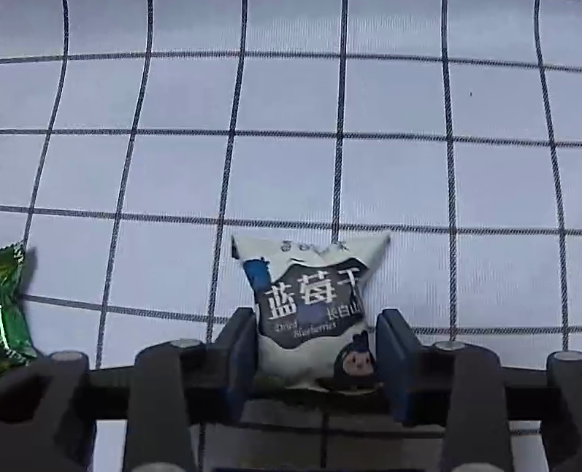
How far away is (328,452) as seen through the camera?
0.546 feet

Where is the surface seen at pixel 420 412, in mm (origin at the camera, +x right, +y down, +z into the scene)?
(23, 32, 93)

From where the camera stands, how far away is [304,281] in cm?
14.4

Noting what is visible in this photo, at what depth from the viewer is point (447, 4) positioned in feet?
0.65

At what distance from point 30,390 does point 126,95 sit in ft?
0.51

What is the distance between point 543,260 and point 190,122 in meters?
0.14

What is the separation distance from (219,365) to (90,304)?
107mm

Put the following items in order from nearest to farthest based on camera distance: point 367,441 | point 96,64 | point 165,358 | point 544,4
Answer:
point 165,358 < point 367,441 < point 544,4 < point 96,64

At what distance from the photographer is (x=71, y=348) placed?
0.605 feet

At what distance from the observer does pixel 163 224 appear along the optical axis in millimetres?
193

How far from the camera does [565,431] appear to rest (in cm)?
7.0

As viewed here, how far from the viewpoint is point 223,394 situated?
0.09m

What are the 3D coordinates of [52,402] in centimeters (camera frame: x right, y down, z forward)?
(-3.6, 2.5, 7.4)

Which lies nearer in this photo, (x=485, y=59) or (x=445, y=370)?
(x=445, y=370)

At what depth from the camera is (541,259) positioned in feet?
0.57

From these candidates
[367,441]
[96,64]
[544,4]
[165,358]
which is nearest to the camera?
[165,358]

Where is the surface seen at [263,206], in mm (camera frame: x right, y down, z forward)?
(-10, -10, 191)

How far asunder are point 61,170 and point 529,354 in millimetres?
187

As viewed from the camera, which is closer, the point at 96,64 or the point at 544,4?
the point at 544,4

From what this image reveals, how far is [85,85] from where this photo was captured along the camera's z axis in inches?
8.39

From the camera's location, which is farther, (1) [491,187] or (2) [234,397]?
(1) [491,187]

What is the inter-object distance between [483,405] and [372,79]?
0.15 m

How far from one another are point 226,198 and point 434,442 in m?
0.11
